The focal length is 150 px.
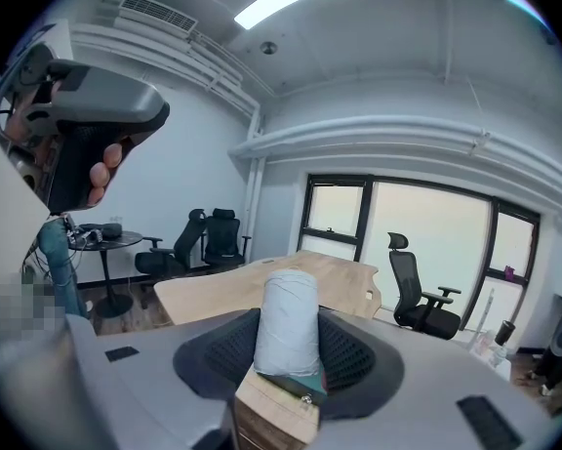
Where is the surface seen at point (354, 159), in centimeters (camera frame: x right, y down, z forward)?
(91.8, -84.3, 163.7)

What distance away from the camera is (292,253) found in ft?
7.47

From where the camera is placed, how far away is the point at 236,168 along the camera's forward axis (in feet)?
7.92

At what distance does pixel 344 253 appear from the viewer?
199.0cm

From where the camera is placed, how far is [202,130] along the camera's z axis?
1822 mm

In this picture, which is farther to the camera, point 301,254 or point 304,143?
point 304,143

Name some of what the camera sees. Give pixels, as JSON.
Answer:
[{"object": "green box", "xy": [307, 384]}, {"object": "white roll", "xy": [288, 319]}]

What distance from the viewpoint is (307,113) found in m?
1.88

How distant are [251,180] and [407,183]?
2317mm

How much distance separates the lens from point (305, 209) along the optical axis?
7.621ft

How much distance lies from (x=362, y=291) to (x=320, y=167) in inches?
67.87

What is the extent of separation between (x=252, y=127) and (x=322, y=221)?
1.85m

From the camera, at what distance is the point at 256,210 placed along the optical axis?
2407 mm

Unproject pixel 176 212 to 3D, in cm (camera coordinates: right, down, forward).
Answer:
(-141.1, -18.7, 174.3)

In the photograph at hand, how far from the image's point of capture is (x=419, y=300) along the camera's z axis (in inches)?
41.02

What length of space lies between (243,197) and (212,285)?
87.95 inches

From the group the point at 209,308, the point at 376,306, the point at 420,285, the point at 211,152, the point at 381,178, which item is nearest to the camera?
the point at 209,308

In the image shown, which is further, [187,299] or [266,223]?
[266,223]
